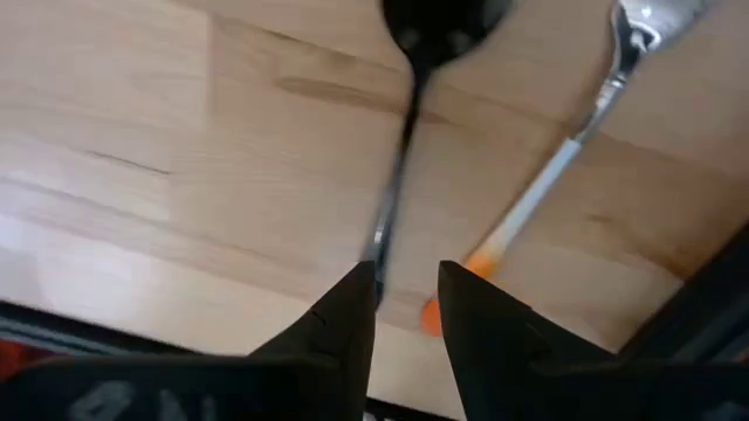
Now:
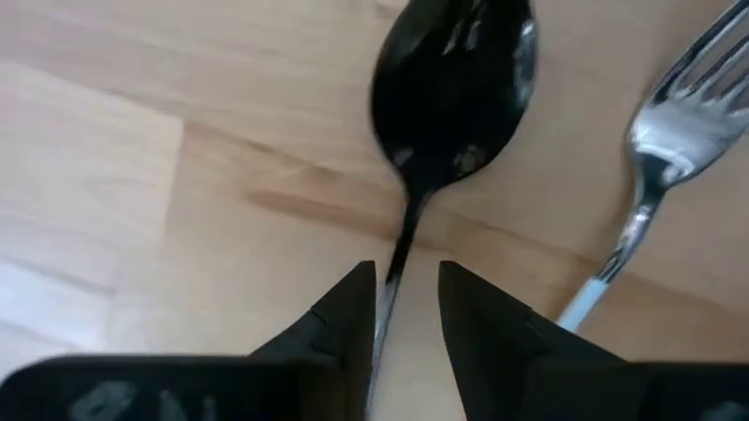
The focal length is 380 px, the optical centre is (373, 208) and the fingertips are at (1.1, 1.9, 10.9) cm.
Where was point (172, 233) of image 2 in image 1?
[214, 119]
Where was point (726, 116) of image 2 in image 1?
out of view
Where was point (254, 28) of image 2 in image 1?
out of view
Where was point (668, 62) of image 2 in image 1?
out of view
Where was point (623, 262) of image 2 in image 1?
[594, 128]
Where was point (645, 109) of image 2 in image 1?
out of view
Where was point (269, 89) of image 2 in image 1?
out of view
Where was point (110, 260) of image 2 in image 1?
[165, 145]
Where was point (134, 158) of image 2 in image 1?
[171, 53]
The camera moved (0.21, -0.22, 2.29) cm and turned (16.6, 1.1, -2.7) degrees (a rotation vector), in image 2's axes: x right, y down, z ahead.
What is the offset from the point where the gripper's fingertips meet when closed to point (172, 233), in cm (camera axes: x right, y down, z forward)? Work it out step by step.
Match in image 1: (214, 119)
Lens distortion: small
With the camera's turn undone = (214, 119) rotated by (-16.6, -1.1, 2.7) degrees = (212, 223)
Shift in x = 212 - 172 = 40 px
Pixels from centre = 212 - 373 = -161 px
Depth = (focal length * move right - pixels from centre * move ahead) / shift = (380 * 0.21 - (-161) * 2.29) / 40 = (79.8 - (-368.69)) / 40 = 448.49 / 40 = 11.2 cm
Right of the camera = (x - centre x) * depth / focal length = (172 - 373) * 11.2 / 380 = -5.9 cm
Down from the camera = (y - centre y) * depth / focal length = (233 - 208) * 11.2 / 380 = 0.7 cm
Offset = (right, down, depth) - fingertips = (-5.9, 0.7, 11.2) - (1.1, 1.9, 10.9) = (-7.0, -1.2, 0.3) cm
Between the fingers? no
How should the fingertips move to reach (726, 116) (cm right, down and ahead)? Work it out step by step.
Match in image 1: out of view, so can't triangulate
Depth ~ 9.1 cm
Right of the camera = (x - centre x) * depth / focal length = (726 - 373) * 9.1 / 380 = 8.5 cm
Down from the camera = (y - centre y) * depth / focal length = (116 - 208) * 9.1 / 380 = -2.2 cm
Offset = (right, down, depth) - fingertips = (8.5, -2.2, 9.1) - (1.1, 1.9, 10.9) = (7.4, -4.1, -1.8) cm
Between the fingers? no
